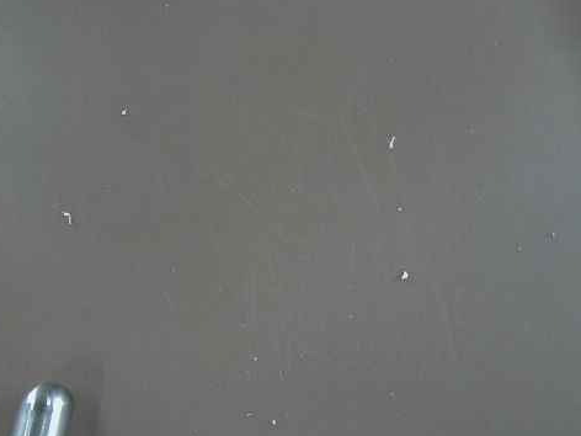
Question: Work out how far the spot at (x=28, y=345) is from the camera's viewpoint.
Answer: 30 centimetres

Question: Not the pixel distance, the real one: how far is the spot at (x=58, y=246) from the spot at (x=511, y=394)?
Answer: 24 centimetres

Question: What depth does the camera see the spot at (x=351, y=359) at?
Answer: 29 centimetres

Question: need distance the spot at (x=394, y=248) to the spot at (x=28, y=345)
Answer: 19 centimetres

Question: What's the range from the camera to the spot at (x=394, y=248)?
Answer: 29 centimetres

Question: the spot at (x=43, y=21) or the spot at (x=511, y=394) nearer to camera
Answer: The spot at (x=511, y=394)

